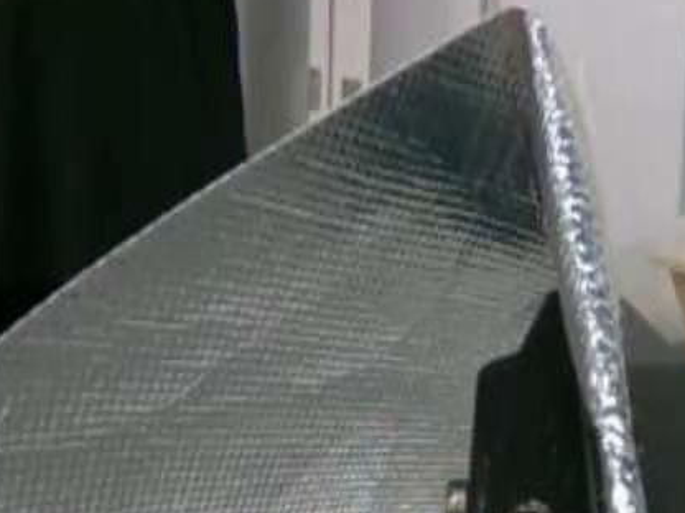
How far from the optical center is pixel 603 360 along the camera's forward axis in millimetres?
111

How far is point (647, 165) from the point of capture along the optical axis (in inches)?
54.96

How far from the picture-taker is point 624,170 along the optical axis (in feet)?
4.558

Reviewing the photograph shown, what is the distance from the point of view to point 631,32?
1.382 metres

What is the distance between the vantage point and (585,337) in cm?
11.4

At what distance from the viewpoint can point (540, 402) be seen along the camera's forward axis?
0.387ft

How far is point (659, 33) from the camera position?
54.72 inches

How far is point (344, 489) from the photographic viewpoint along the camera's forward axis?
193mm

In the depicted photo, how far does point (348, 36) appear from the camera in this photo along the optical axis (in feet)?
3.879
